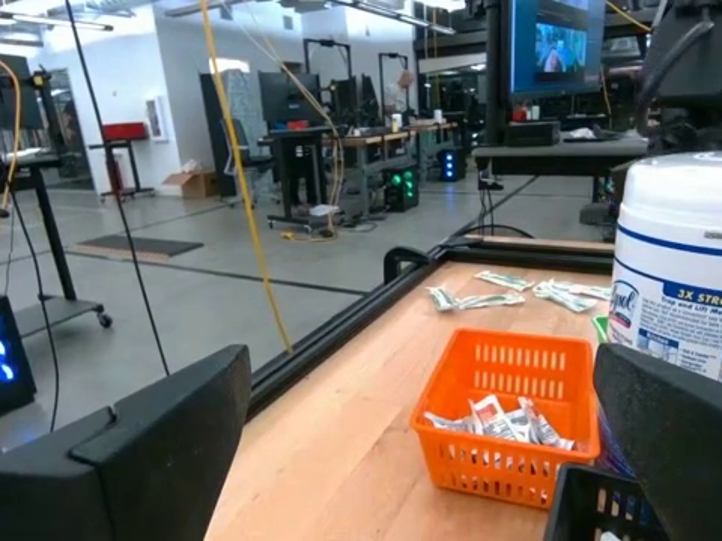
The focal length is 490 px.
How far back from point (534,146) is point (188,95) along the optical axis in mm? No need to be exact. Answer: 4090
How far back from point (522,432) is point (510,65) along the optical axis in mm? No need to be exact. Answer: 680
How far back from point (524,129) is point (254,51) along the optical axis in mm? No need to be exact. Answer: 3978
